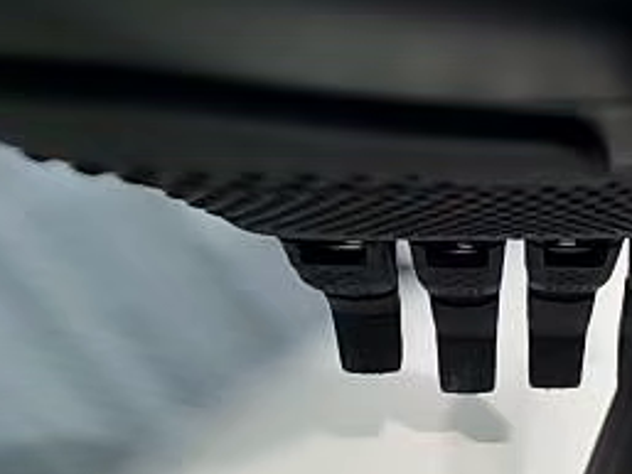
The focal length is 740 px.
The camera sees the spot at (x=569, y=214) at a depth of 8.2 centimetres.
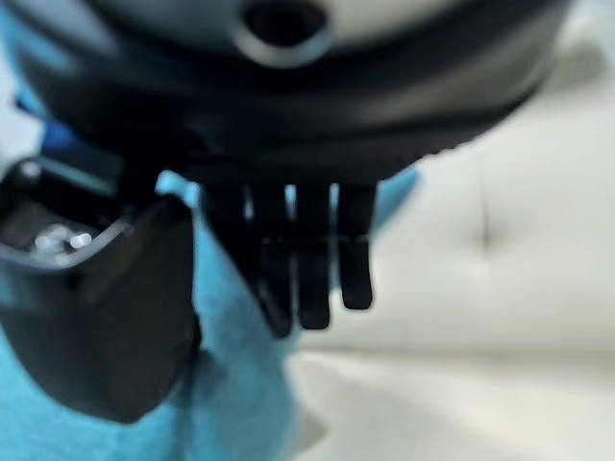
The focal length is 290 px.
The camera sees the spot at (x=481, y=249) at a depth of 40.8 centimetres.
